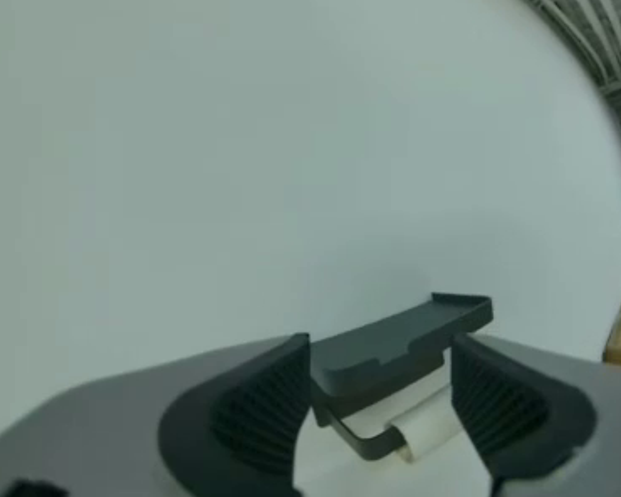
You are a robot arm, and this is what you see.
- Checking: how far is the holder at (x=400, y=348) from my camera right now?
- Roughly 0.172 m.
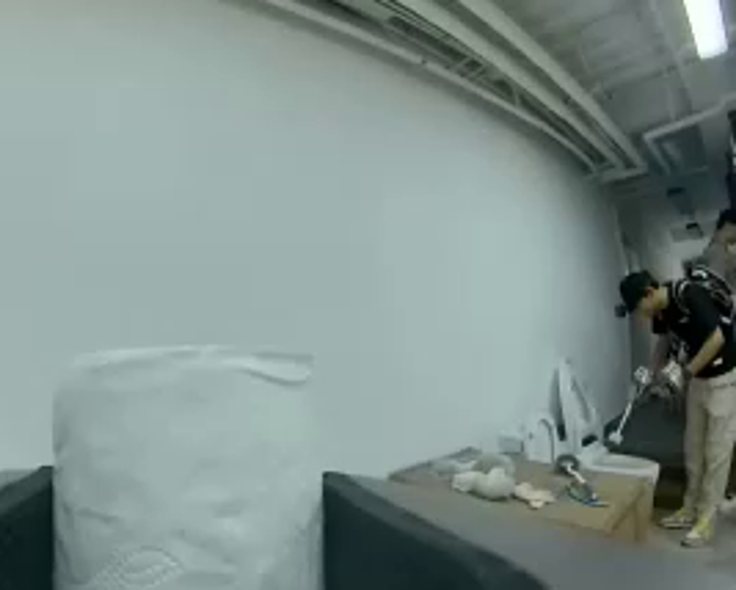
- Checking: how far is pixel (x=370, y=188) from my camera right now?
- Roughly 1.682 m.
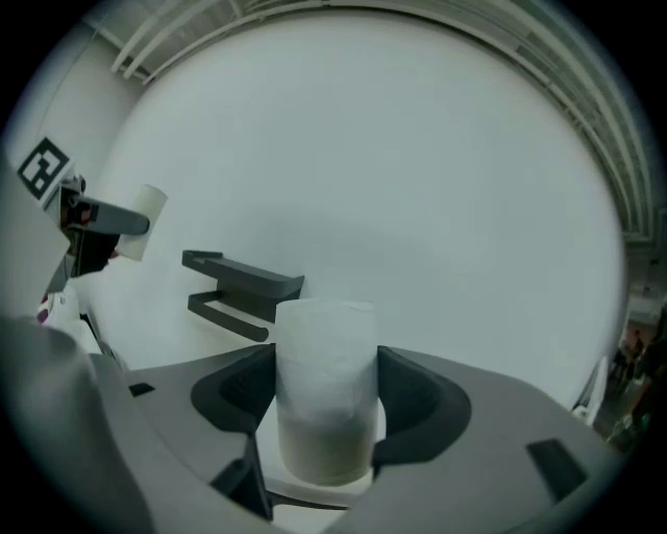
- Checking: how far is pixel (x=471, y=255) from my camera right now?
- Roughly 0.228 m.
